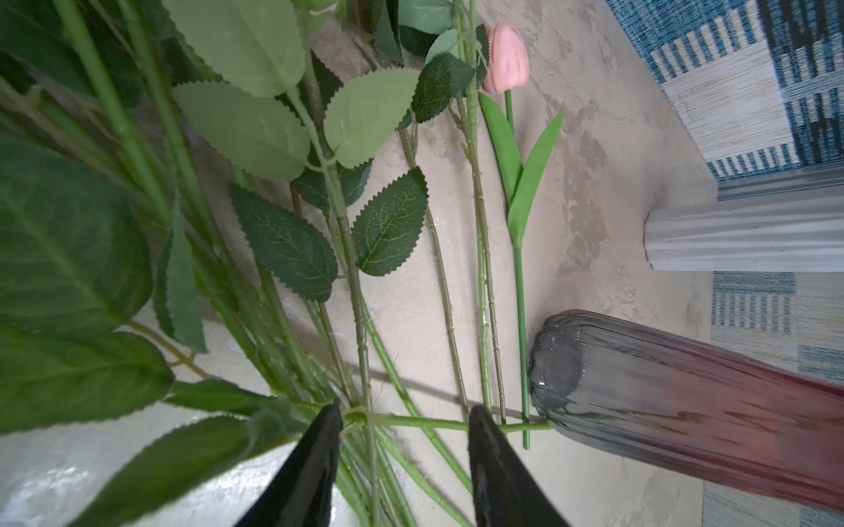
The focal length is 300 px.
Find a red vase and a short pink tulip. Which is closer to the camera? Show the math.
Red vase: pixel (657, 398), depth: about 19.2 cm
Short pink tulip: pixel (508, 73), depth: about 21.8 cm
Compare the depths: 19.2 < 21.8
Closer: red vase
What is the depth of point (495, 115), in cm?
23.2
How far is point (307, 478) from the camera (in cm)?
6.7
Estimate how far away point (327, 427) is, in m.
0.08
